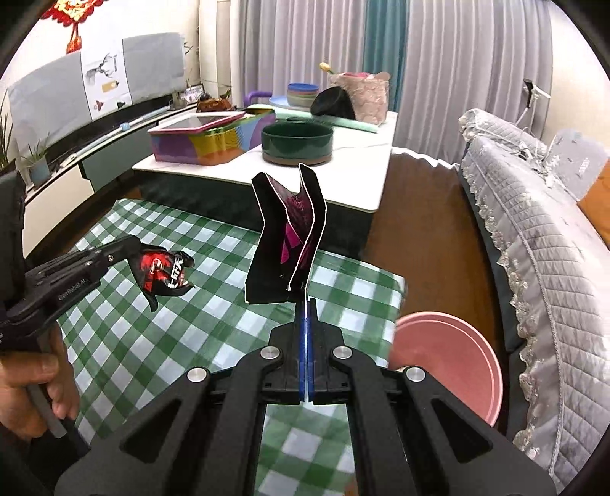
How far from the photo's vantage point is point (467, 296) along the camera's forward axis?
27.29 inches

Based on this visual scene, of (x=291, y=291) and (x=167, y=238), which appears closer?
(x=291, y=291)

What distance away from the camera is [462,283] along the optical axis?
0.739 metres

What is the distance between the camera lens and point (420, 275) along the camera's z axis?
774mm

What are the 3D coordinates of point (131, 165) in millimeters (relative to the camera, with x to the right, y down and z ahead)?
(-1095, -540, 1106)

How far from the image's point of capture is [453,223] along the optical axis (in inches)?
40.58

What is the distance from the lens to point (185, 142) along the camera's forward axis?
1.297 ft

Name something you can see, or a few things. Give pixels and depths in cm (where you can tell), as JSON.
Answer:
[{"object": "white low table", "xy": [343, 179], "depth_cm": 37.8}, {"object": "grey quilted sofa", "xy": [533, 237]}, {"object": "dark green bowl", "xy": [297, 143], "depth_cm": 37.8}, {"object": "colourful tin box", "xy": [205, 141], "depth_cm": 38.0}, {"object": "pink bin", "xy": [445, 362], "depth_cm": 35.8}]

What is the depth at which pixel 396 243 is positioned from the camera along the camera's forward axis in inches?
35.44

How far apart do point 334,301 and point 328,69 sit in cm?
80.5

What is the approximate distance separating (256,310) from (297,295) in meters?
0.206

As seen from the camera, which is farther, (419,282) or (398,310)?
(419,282)

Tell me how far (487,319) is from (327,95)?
3.049ft

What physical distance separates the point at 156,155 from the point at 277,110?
440mm

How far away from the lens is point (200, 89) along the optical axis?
1.450m

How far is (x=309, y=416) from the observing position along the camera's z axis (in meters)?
0.206

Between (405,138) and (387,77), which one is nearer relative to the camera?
(387,77)

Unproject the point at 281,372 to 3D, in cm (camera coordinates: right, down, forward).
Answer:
(-0.8, 4.2, 7.2)
